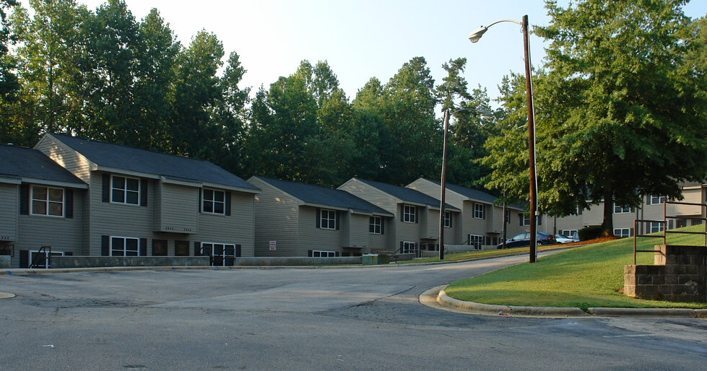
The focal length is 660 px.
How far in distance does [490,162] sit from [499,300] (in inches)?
1146

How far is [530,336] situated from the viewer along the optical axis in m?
10.4

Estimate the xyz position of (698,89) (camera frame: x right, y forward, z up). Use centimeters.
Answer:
(1810, 3456, 506)

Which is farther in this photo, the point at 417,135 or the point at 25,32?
the point at 417,135

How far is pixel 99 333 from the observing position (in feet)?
31.4

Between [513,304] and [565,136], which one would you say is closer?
[513,304]

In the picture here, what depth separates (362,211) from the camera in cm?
5050

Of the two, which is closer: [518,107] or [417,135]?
[518,107]

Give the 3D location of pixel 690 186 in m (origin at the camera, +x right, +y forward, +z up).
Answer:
(31.26, 61.19, -0.10)

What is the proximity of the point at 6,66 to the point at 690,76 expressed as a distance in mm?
47437

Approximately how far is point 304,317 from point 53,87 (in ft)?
172

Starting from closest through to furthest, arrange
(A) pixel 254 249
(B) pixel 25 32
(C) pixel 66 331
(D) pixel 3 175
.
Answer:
(C) pixel 66 331, (D) pixel 3 175, (A) pixel 254 249, (B) pixel 25 32

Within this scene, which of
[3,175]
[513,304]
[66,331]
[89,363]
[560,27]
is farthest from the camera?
[560,27]

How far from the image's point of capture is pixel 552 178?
37.3 meters

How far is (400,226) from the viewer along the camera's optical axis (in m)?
54.9

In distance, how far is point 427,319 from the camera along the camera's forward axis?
41.0 feet

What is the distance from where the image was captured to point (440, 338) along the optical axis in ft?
32.8

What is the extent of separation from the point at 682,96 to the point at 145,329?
32.2 metres

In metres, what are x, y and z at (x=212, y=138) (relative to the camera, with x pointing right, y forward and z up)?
(-12.93, 60.20, 4.28)

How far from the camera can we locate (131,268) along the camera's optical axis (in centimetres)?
2702

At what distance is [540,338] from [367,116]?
69.1 m

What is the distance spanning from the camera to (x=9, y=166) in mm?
32206

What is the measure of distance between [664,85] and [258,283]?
2456cm
